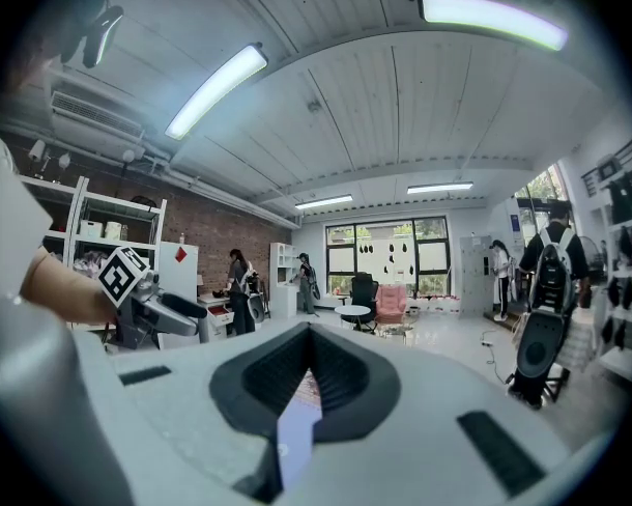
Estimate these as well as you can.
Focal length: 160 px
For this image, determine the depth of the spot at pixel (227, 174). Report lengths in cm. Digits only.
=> 250.8
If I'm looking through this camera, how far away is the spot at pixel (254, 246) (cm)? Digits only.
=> 380.6
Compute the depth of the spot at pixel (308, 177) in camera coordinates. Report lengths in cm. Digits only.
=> 280.2
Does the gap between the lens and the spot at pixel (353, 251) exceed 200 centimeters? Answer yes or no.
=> Yes.
